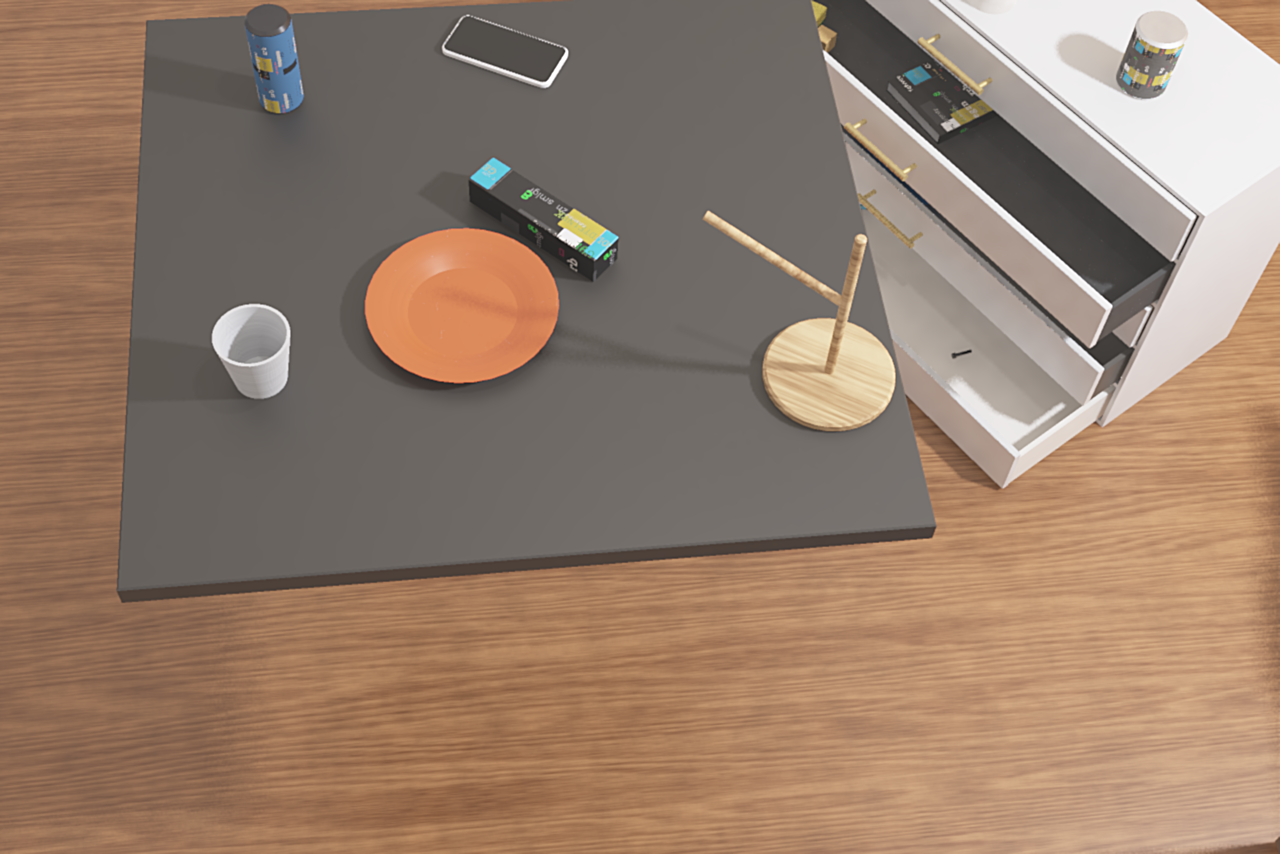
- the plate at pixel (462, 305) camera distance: 6 feet.
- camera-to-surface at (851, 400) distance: 6 feet.
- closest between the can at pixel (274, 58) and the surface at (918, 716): The can at pixel (274, 58).
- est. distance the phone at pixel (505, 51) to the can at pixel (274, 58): 1 foot.
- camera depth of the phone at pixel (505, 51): 7 feet.
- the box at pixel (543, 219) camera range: 7 feet.
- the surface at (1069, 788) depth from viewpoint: 8 feet.
